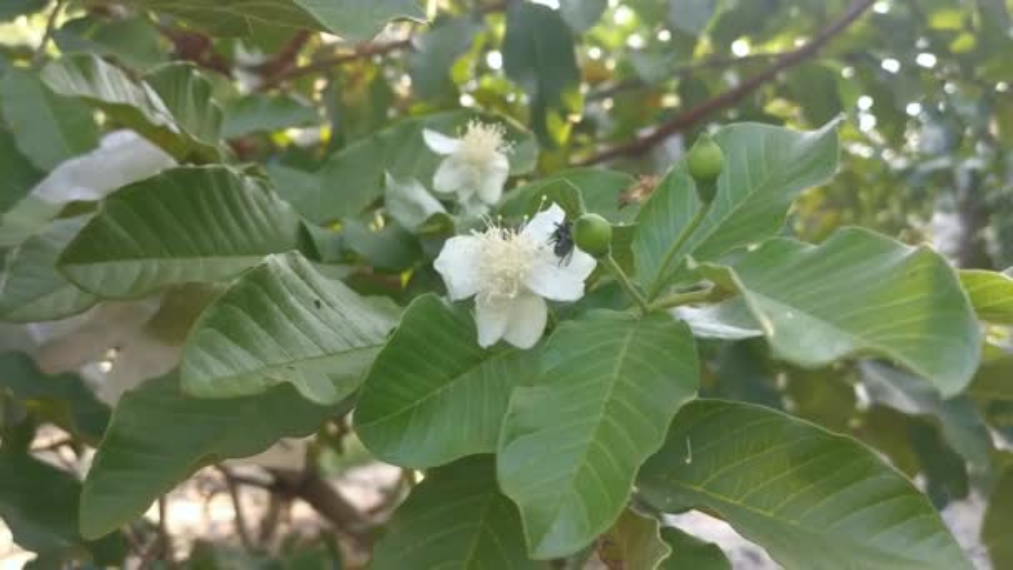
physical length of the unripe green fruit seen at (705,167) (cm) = 1.6
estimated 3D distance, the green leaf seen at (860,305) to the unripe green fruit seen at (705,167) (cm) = 5.6
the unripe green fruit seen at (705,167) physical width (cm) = 0.9
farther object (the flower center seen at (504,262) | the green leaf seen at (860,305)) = flower center
